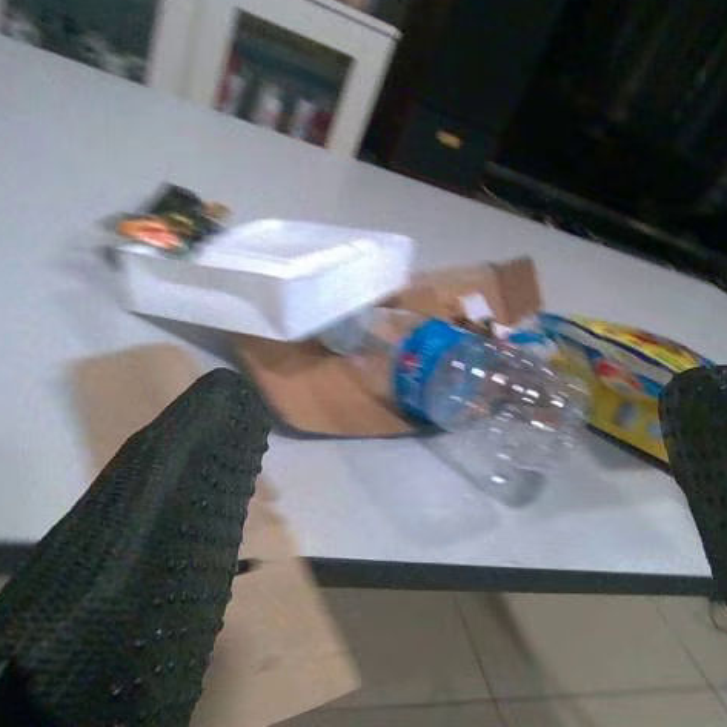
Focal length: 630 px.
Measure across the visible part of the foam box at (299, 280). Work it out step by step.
Real span ≈ 15.6 cm
Edge pixels: (120, 268), (399, 288)
Apparent span = √((399 − 120)² + (288 − 268)²) = 280 px
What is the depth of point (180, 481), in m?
0.069
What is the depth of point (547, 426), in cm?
29.7
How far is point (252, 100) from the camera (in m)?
1.187
